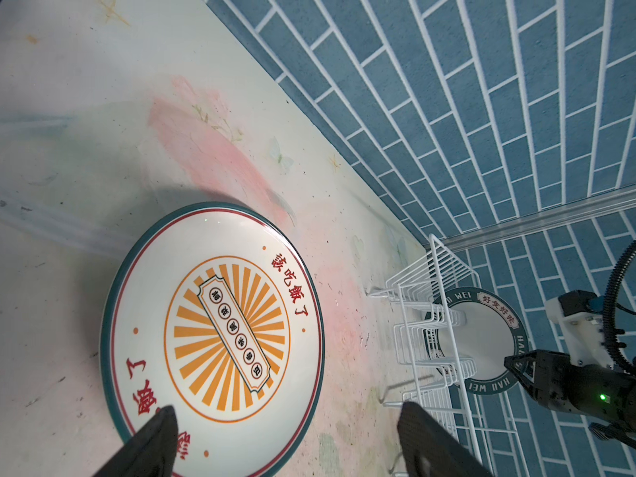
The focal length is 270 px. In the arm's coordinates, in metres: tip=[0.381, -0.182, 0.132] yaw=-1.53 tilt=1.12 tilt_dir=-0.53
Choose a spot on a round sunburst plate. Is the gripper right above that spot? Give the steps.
Round sunburst plate: pixel (222, 330)
Spot straight below the gripper: (148, 402)
Offset right in the picture ~ 0.054 m
Offset up in the picture ~ 0.046 m
Picture right, in the arm's axes = (cos(yaw), sin(yaw)) = (cos(-1.53), sin(-1.53)) = (0.041, -0.999)
Picture up, in the arm's axes = (-sin(yaw), cos(yaw)) = (0.999, 0.041)
Move = offset right * picture right + offset up * picture up = 0.054 * (0.041, -0.999) + 0.046 * (0.999, 0.041) = (0.048, -0.052) m
Target = tip + move = (0.381, -0.182) + (0.048, -0.052) = (0.429, -0.234) m
Distance to move = sqrt(0.048**2 + (-0.052)**2) = 0.071 m
Lined up (within 0.02 m)? 0.071 >= 0.02, so no
